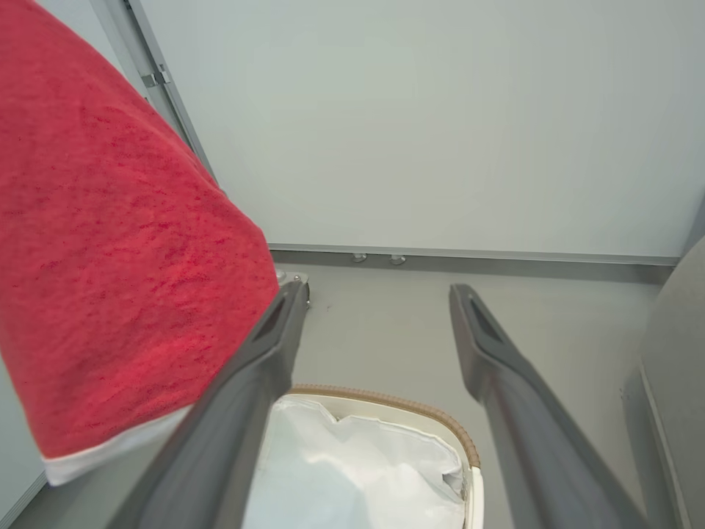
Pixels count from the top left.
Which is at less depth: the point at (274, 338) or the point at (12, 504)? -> the point at (274, 338)
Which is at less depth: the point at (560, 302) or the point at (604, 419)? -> the point at (604, 419)
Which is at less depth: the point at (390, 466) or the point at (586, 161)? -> the point at (390, 466)
